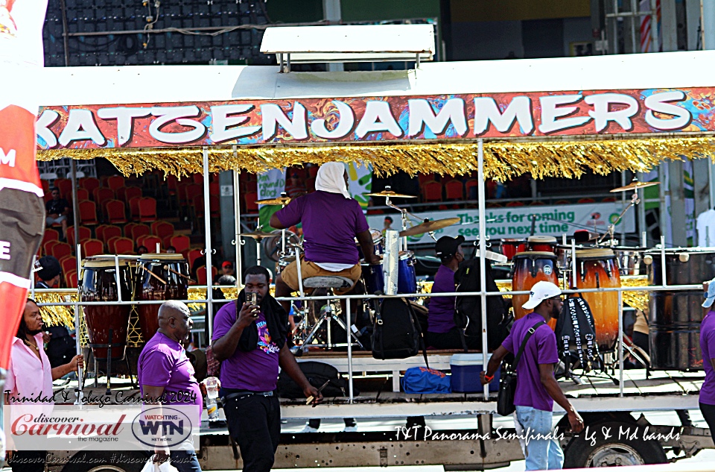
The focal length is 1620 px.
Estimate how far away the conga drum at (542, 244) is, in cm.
1495.3
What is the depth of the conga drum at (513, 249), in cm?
1842.2
